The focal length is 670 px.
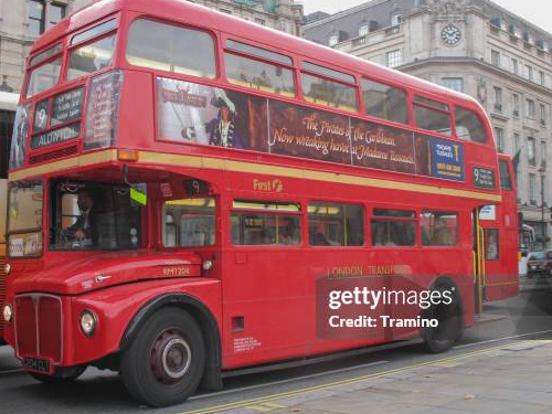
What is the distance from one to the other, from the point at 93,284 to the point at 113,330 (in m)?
0.56

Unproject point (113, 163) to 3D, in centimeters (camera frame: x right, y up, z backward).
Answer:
(-171, 45, -700)

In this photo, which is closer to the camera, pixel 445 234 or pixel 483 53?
pixel 445 234

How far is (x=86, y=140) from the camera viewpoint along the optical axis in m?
7.30

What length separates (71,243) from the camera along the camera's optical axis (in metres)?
7.93

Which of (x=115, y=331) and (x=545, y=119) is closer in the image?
(x=115, y=331)

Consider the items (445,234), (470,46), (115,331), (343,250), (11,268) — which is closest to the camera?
(115,331)

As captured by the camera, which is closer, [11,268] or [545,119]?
[11,268]

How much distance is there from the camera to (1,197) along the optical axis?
9.54m

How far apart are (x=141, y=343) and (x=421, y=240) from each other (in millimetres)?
5872

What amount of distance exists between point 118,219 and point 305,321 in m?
2.84

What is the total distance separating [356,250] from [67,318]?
4628mm

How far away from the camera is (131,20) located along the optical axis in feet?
24.4

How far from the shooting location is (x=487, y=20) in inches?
2242

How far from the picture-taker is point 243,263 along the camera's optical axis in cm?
824

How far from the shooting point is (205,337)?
775cm

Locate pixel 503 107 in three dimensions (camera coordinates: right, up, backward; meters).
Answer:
(19.53, 8.51, -58.42)

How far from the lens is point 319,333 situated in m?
9.30

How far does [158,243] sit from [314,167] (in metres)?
2.41

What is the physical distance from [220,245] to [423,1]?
5550 cm

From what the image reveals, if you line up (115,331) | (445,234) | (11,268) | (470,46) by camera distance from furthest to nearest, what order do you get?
(470,46) → (445,234) → (11,268) → (115,331)

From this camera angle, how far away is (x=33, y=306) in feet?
23.9

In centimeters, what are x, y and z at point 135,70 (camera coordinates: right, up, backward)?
(-152, 148, -726)
